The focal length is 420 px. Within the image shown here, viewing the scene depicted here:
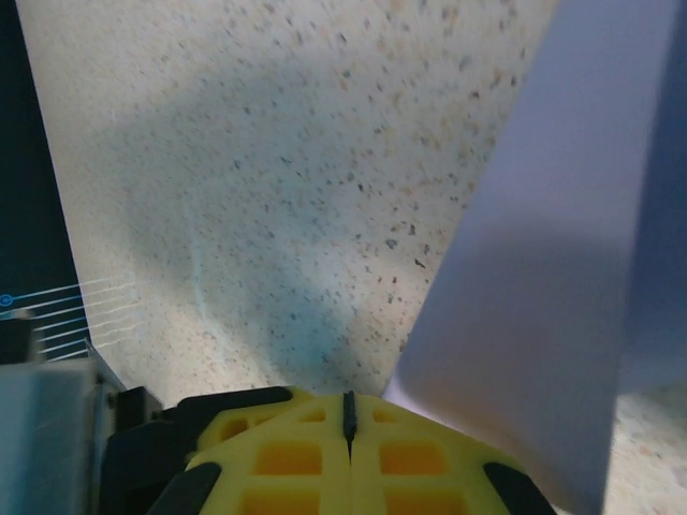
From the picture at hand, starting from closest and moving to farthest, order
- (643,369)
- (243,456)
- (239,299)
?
(243,456) < (643,369) < (239,299)

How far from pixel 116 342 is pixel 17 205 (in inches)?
10.63

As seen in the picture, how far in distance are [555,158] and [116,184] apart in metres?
0.36

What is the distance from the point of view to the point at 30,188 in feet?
1.93

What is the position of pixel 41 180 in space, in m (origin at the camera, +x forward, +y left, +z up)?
(0.591, 0.432, 0.115)

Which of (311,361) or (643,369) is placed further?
(311,361)

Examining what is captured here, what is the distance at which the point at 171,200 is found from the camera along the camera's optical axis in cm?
26.7

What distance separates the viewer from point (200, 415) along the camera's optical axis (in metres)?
0.14

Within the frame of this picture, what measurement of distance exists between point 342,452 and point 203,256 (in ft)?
0.66

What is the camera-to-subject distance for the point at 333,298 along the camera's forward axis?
0.16 m

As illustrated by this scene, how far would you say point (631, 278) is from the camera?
8.2cm

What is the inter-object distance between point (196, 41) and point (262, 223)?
9.5cm

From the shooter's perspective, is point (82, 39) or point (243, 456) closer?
point (243, 456)

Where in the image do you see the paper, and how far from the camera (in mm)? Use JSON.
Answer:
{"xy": [558, 259], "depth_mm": 92}

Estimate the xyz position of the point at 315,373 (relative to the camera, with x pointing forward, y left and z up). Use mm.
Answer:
(182, 13, -49)

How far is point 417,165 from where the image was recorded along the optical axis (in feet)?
0.39

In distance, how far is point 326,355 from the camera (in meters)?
0.17

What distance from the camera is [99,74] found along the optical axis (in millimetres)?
327
